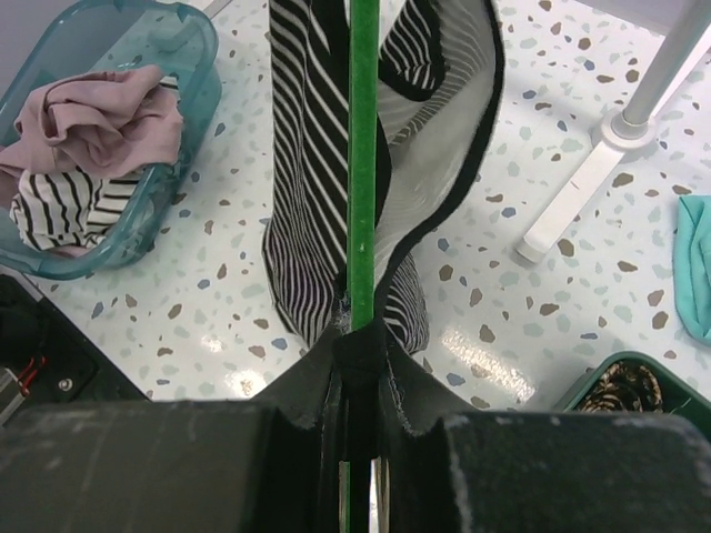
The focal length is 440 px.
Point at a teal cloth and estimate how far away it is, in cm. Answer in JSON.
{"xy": [692, 247], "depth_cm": 43.5}
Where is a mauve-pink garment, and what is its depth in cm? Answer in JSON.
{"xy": [107, 122], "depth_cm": 47.5}
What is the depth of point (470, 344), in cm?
45.1
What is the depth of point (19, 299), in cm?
53.3
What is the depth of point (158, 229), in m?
0.546
